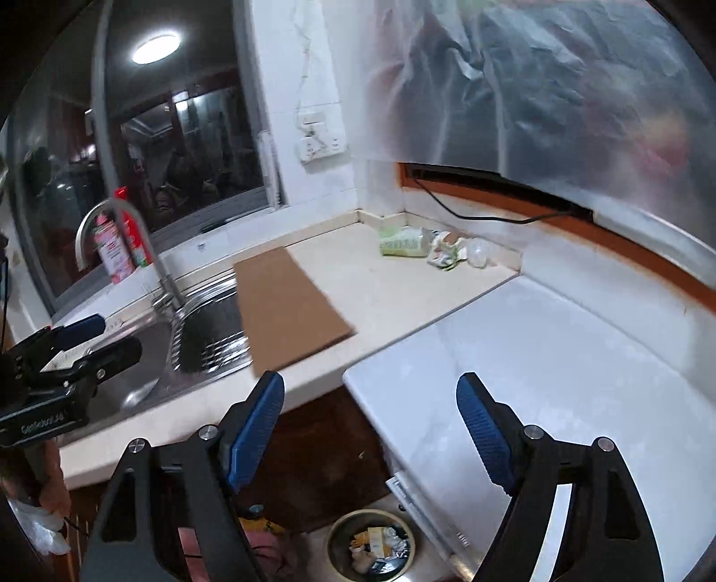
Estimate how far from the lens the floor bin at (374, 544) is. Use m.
The depth is 0.618 meters.
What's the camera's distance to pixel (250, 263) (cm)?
Its depth is about 75.3 centimeters.
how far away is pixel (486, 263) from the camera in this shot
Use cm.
Its depth is about 54.7 centimeters.
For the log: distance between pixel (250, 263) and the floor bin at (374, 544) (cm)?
I get 94.8 centimeters.
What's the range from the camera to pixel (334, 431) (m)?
Looks like 0.466 meters.
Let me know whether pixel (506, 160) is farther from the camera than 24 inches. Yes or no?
No
